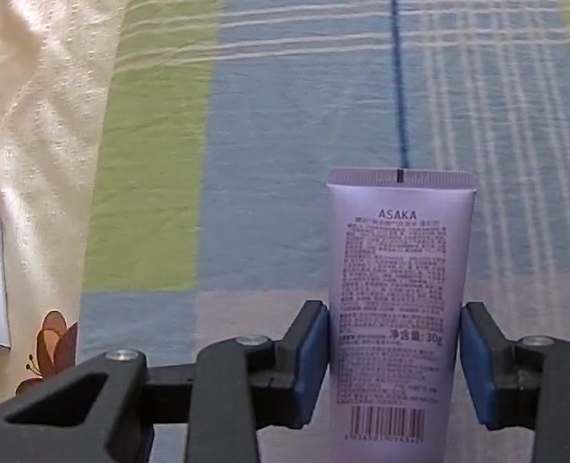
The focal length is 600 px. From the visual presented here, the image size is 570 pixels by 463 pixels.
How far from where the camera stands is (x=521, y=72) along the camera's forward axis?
0.214 m

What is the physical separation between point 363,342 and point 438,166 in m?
0.090

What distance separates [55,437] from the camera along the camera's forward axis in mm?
74

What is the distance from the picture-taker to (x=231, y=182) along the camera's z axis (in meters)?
0.221

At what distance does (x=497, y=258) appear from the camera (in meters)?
0.192

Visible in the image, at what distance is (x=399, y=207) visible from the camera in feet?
0.476

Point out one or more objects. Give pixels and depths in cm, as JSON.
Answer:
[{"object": "purple tube", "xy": [396, 292], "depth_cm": 14.2}]

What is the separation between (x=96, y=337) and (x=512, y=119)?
175 millimetres

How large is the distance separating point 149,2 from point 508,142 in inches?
6.86

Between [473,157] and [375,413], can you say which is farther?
[473,157]

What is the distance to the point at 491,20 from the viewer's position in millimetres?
224

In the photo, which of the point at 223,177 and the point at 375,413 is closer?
the point at 375,413

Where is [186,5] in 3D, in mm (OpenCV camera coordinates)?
(-48, -101, 256)

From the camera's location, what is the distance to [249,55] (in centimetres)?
23.9

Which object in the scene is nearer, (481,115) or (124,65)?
(481,115)

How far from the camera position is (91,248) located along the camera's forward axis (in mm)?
224

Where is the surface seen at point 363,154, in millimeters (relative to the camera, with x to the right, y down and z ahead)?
(29, -28, 215)

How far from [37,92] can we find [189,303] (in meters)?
0.498
